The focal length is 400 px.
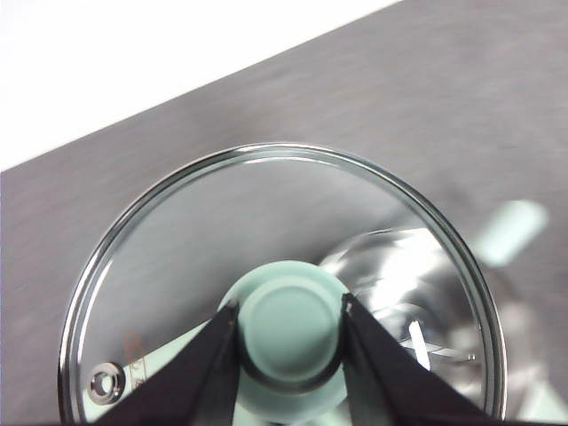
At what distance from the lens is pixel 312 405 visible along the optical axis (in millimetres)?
104

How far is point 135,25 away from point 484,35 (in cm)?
48.3

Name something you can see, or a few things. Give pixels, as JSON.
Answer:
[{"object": "glass lid", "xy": [266, 214]}]

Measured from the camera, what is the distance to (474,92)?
55.0 centimetres

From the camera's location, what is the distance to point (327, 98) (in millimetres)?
547

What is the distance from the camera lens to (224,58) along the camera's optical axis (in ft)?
1.784

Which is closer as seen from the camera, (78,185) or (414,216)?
(414,216)

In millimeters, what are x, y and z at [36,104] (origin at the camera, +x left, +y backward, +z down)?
(285, -455, -123)

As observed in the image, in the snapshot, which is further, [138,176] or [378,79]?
[378,79]

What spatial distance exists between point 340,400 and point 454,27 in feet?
2.089

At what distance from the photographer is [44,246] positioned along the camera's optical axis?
1.507 feet

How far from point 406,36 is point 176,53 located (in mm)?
333

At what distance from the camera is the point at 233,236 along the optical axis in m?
0.458

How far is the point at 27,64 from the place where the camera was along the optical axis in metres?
0.414

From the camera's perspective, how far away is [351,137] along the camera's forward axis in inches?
20.51

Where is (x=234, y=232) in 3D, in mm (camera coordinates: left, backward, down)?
(64, -460, 21)

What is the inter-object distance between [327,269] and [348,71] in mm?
444
